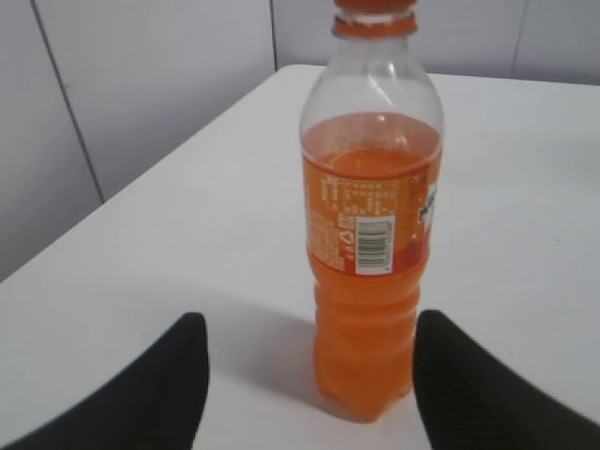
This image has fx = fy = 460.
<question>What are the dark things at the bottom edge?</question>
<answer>Gripper fingers</answer>
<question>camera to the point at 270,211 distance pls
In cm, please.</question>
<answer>Depth: 42.1 centimetres.</answer>
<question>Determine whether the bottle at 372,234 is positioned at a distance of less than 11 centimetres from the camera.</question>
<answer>No.</answer>
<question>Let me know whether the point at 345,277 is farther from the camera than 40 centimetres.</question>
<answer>No.</answer>
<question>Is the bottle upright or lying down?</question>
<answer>Upright</answer>
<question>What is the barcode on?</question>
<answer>The barcode is on the bottle's label.</answer>
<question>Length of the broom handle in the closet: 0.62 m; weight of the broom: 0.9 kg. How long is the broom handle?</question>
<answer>The broom handle is 0.62 m long.</answer>
